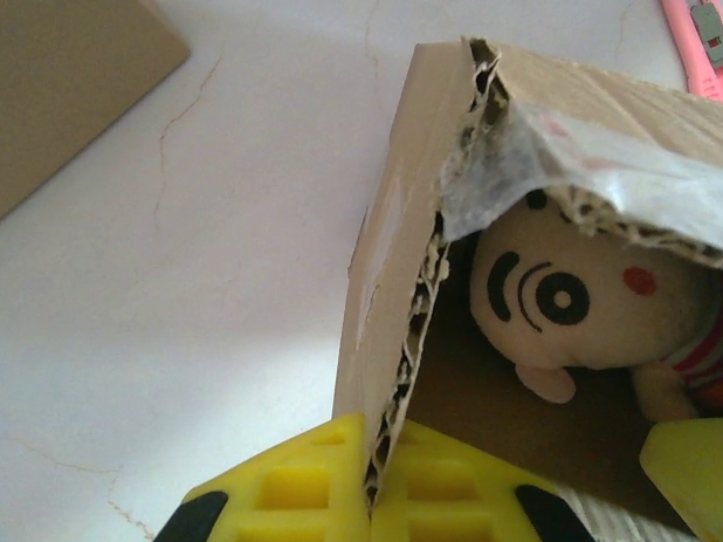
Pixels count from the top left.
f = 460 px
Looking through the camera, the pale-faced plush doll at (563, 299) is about 19cm away.
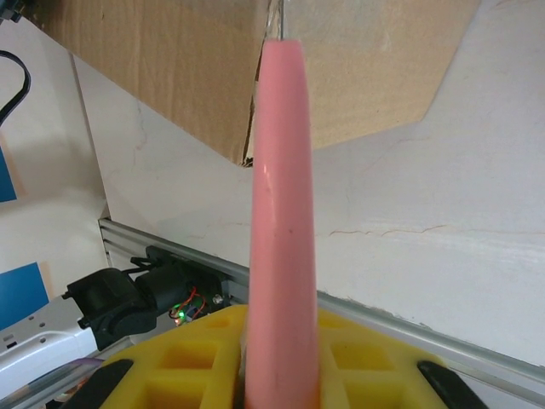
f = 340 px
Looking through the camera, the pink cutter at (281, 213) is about 6cm away.
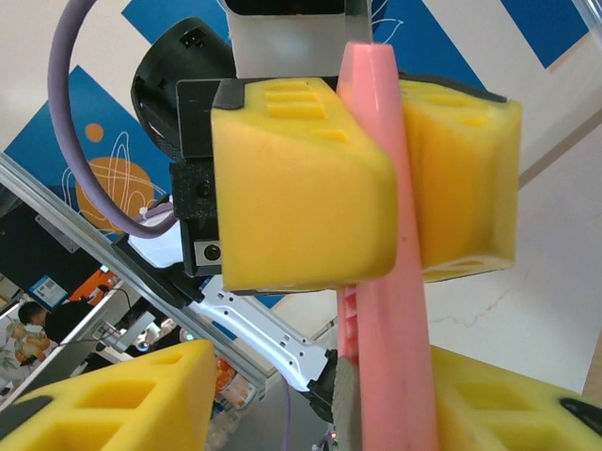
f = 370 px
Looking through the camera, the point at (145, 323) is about 91cm away.
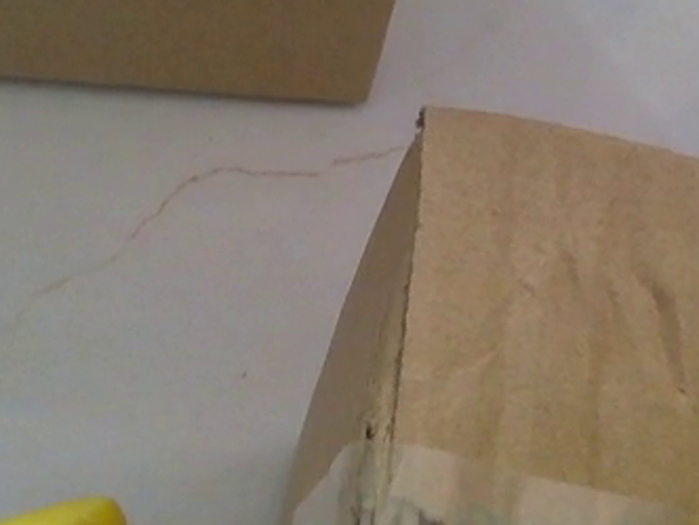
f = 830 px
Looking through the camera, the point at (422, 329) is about 10cm away.
